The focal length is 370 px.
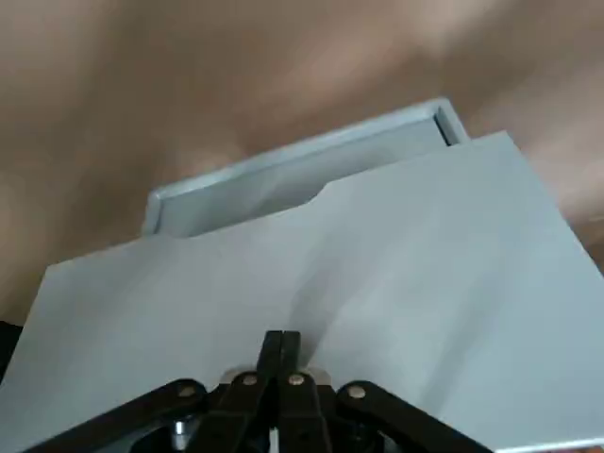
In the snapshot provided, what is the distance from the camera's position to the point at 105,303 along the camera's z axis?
0.220m

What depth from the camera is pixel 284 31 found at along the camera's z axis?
0.304 m

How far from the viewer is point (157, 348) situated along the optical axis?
18.9 cm

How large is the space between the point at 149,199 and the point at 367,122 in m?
0.265

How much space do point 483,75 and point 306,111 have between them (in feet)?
0.575

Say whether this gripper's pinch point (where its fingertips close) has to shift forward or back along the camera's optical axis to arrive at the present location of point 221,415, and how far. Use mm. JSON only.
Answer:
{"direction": "back", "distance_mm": 71}

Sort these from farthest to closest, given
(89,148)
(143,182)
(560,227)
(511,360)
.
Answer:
(143,182) → (89,148) → (560,227) → (511,360)

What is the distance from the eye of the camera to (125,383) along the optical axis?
18.4 cm

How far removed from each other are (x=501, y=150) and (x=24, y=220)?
53.3cm

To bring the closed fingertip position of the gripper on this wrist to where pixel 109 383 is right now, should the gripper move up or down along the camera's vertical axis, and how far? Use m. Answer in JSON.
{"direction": "down", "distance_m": 0.028}

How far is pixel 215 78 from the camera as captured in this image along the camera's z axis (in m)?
0.333

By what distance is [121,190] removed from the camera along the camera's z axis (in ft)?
1.423

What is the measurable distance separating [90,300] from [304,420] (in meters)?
0.195

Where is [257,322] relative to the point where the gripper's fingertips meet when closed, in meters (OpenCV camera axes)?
(-0.014, -0.006, 0.023)

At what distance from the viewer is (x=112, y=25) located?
0.949ft

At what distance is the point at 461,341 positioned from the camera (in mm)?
146

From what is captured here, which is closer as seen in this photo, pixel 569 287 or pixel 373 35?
pixel 569 287

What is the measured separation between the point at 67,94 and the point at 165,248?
0.215m

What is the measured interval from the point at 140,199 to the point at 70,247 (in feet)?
0.511

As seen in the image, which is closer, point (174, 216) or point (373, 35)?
point (373, 35)

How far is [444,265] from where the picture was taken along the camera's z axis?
16.5 cm

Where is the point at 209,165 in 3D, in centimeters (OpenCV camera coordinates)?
(-10.7, -7.5, 41.6)

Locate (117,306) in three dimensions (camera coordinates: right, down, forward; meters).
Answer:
(-0.110, 0.044, 0.215)

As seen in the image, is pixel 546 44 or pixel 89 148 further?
pixel 89 148

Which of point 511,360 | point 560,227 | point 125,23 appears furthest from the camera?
point 125,23

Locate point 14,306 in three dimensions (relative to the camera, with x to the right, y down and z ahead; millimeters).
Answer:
(-504, 130, 633)

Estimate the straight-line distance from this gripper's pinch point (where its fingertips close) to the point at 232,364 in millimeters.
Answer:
31
